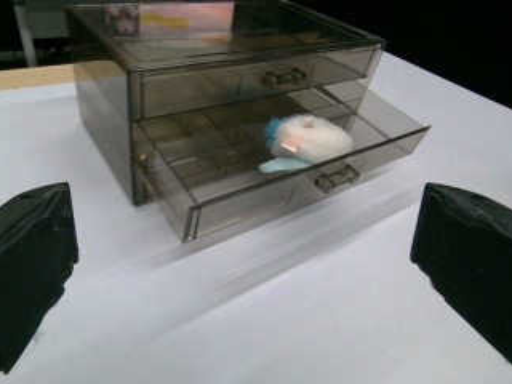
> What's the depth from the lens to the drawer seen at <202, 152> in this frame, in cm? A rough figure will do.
26 cm or so.
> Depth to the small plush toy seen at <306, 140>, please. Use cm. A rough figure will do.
That's 23 cm.
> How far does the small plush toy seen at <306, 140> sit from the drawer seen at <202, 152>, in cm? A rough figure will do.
About 8 cm.
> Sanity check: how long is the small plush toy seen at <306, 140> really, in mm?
close to 56 mm
